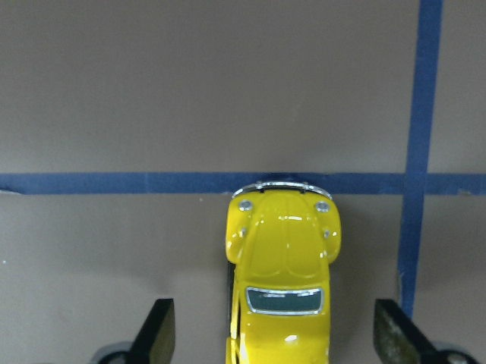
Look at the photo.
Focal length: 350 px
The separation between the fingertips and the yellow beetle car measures 5.1 centimeters.
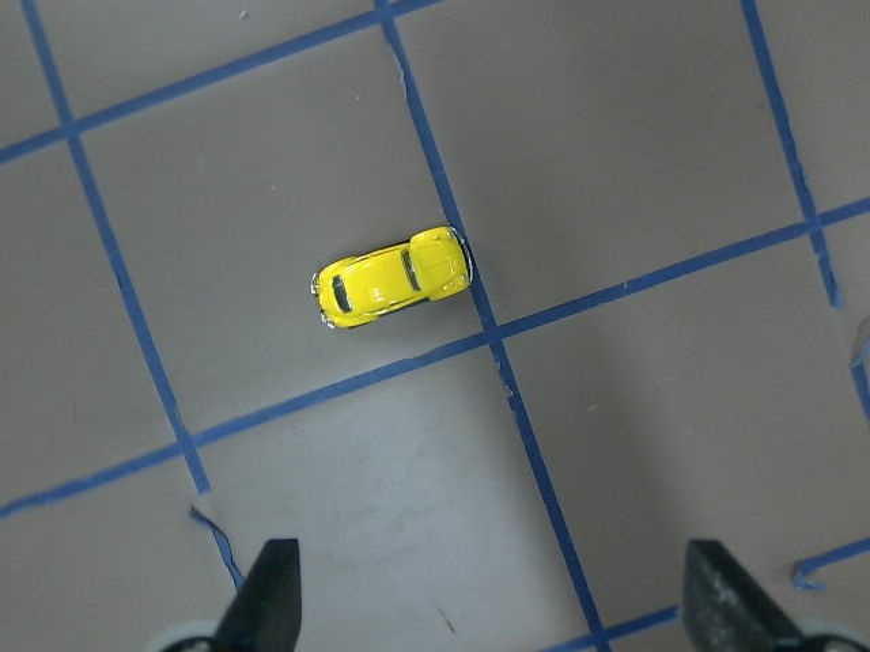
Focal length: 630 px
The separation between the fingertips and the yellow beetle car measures 24.6 centimeters.
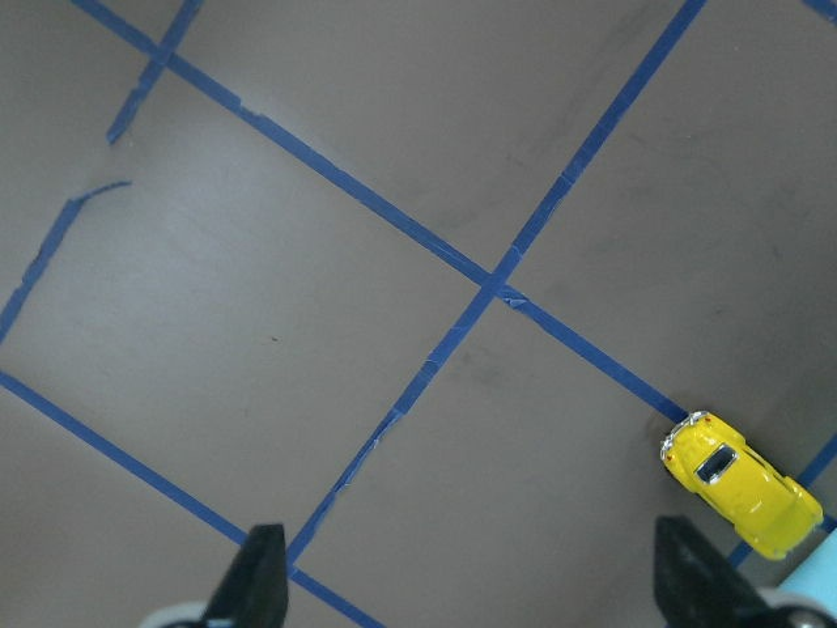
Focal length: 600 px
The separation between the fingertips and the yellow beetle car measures 25.7 centimeters.
